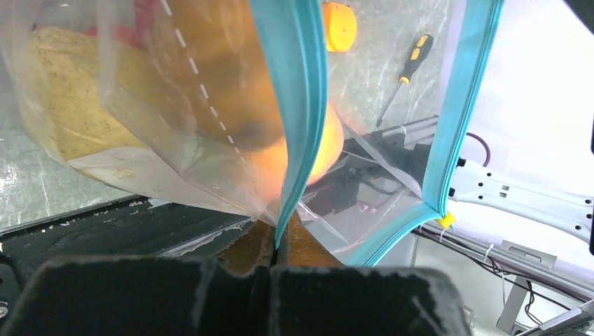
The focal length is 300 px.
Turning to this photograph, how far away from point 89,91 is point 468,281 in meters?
0.900

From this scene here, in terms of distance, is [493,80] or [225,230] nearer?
[225,230]

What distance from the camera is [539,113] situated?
597mm

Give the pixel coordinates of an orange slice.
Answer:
[340, 26]

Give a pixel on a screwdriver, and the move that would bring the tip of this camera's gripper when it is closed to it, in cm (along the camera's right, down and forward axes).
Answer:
(406, 66), offset (21.3, -21.1, 41.5)

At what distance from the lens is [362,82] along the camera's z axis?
1.578 feet

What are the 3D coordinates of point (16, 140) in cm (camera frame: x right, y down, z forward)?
(-19.5, -2.1, 20.8)

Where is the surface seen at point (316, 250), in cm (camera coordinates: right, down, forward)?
(0.6, 2.3, 8.5)

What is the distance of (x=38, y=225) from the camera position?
23.0 centimetres

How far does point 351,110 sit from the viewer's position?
0.480m

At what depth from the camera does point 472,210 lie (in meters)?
0.754

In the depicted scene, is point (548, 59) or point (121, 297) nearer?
point (121, 297)

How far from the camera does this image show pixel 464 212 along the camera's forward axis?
76.8cm

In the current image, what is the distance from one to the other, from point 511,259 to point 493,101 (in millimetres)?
362

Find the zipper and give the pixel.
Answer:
(298,105)

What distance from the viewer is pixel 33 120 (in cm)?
20.8

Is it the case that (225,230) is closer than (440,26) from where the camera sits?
Yes

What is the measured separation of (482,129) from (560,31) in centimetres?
21.5

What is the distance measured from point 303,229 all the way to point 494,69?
71.6cm

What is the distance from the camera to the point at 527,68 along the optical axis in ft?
1.954
